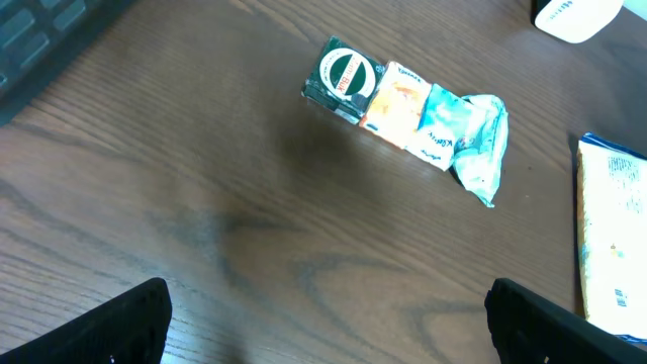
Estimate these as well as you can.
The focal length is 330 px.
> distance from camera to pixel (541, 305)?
Approximately 7.4 centimeters
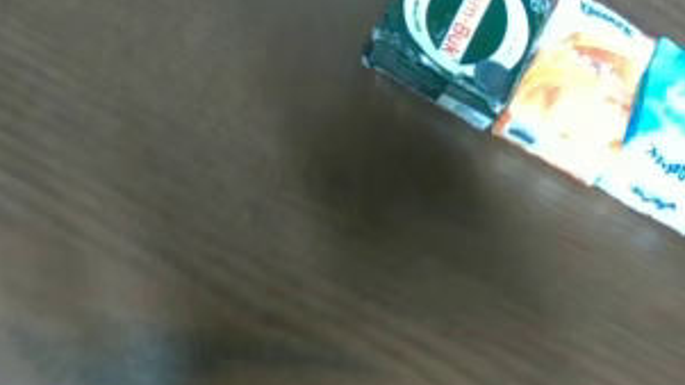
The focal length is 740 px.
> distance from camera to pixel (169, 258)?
Approximately 27.9 centimeters
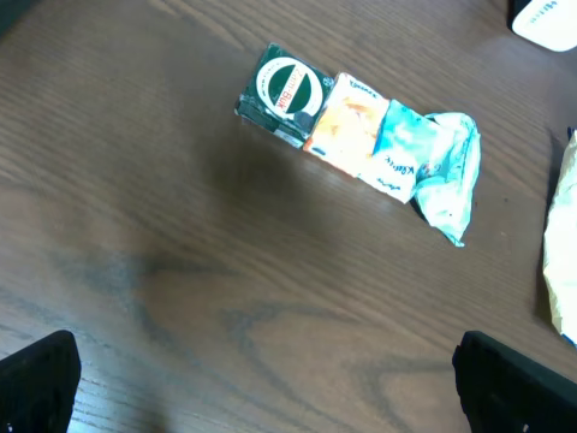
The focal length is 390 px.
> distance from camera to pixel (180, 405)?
Approximately 24.9 centimeters
